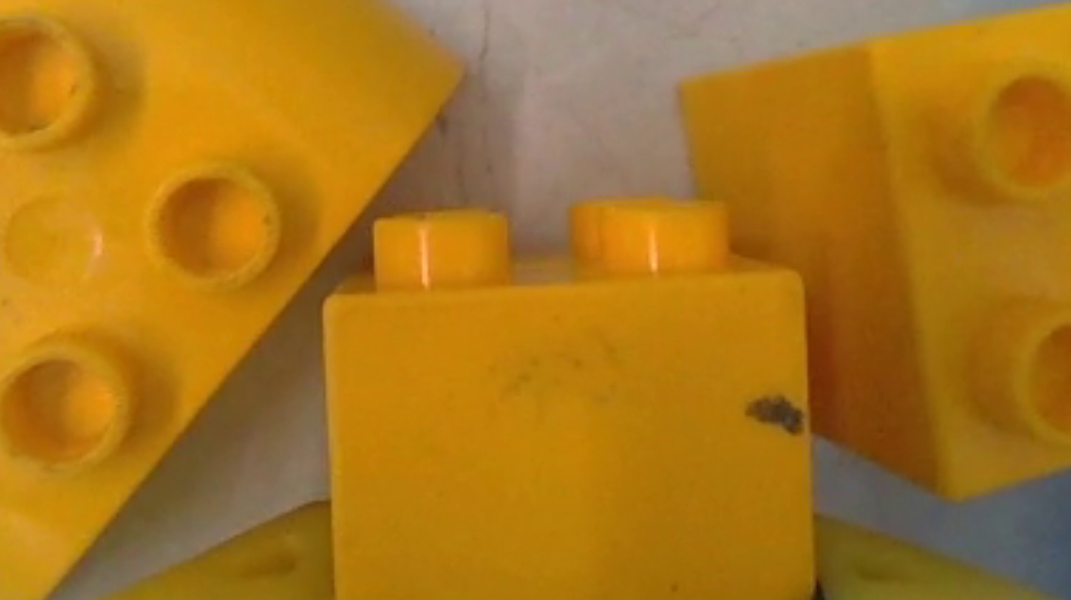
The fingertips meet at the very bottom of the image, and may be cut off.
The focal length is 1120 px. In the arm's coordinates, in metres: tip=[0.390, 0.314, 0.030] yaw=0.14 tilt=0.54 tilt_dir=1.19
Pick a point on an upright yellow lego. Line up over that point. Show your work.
Upright yellow lego: at (570, 445)
Where the gripper would land: (574, 584)
Error right in the picture ≈ -0.007 m
Error up in the picture ≈ 0.017 m
Picture right, in the arm's axes = (cos(yaw), sin(yaw)) = (cos(0.14), sin(0.14)) = (0.990, 0.140)
Picture up, in the arm's axes = (-sin(yaw), cos(yaw)) = (-0.140, 0.990)
Move = error right × picture right + error up × picture up = -0.007 × (0.990, 0.140) + 0.017 × (-0.140, 0.990) = (-0.009, 0.016) m
Target = tip + move = (0.390, 0.314) + (-0.009, 0.016) = (0.381, 0.330) m
Length of the move = √((-0.009)² + 0.016²) = 0.018 m
Lined up before moving (within 0.02 m)? 0.018 < 0.02, so yes
